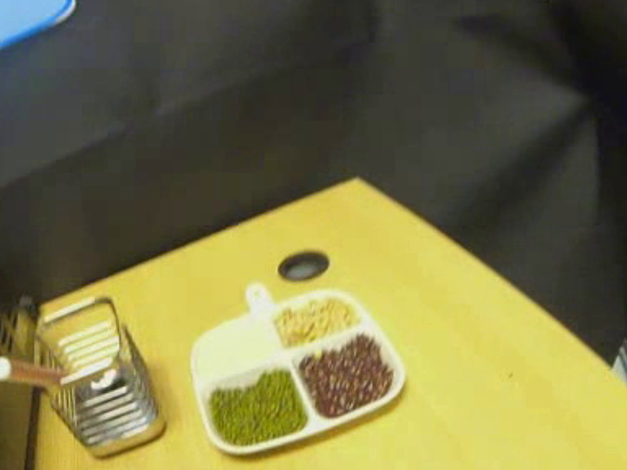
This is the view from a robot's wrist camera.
[INFO] the wooden handle at (30, 374) depth (from camera): 27.9 cm.
[INFO] the surface at (345, 346) depth (from camera): 40.5 cm.
[INFO] the surface at (219, 142) depth (from camera): 59.9 cm.
[INFO] the surface at (139, 123) depth (from camera): 55.2 cm.
[INFO] the surface at (546, 366) depth (from camera): 36.0 cm.
[INFO] the surface at (265, 186) depth (from camera): 64.7 cm.
